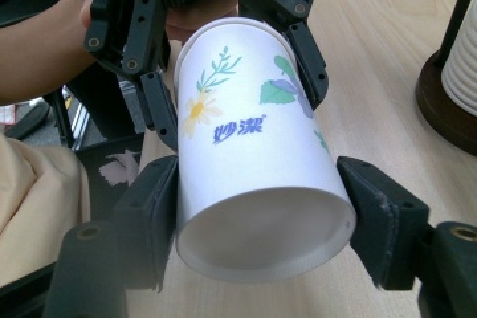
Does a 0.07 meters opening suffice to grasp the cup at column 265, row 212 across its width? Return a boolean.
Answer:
True
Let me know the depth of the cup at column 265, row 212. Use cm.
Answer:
7.6 centimeters.
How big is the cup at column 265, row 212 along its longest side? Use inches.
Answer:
3.7 inches.
